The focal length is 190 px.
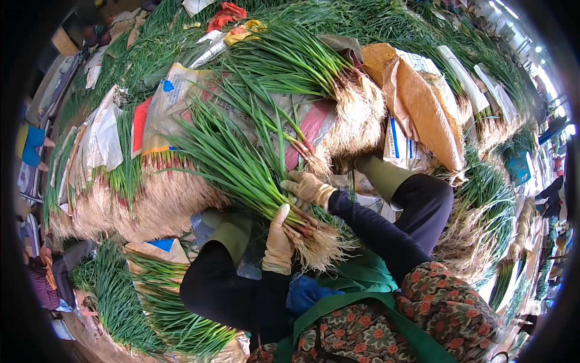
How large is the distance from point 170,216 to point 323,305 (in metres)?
0.58

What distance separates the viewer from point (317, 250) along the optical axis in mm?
381

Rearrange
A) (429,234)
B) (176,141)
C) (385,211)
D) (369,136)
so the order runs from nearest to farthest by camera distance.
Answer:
(429,234)
(176,141)
(369,136)
(385,211)

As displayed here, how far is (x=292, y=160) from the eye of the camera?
1.856 feet

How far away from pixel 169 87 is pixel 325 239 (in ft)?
2.42

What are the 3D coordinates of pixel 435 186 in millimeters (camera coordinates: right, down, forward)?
(358, 10, 380)

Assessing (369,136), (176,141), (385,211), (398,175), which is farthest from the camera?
(385,211)

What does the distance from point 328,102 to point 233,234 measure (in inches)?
19.72

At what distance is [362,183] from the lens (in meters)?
0.81

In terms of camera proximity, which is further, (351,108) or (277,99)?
(277,99)

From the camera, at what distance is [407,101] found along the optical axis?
0.54 meters

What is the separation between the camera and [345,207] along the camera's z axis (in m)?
0.37

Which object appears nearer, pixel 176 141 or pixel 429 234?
pixel 429 234

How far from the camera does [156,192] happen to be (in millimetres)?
465

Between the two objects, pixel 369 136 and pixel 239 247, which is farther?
pixel 369 136

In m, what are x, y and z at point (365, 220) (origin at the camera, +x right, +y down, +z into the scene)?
(0.140, 0.078, 0.353)

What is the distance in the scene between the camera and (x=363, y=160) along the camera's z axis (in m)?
0.76

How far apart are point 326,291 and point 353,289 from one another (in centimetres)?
7.8

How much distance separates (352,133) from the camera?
23.27 inches

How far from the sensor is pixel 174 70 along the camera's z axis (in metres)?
0.55

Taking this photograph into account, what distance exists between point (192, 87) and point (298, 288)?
2.379ft

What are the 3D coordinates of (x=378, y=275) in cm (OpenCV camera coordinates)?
(19.5, 22.1, 37.1)

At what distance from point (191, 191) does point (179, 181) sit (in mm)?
51
